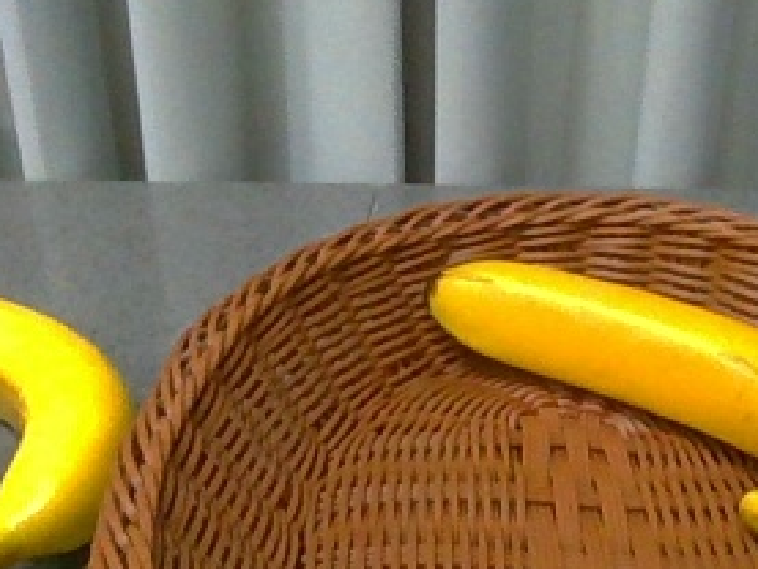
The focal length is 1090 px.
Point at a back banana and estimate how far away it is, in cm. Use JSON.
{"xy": [671, 370], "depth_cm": 36.3}
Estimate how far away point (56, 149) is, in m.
0.63
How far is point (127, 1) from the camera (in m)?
0.59
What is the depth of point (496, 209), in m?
0.43
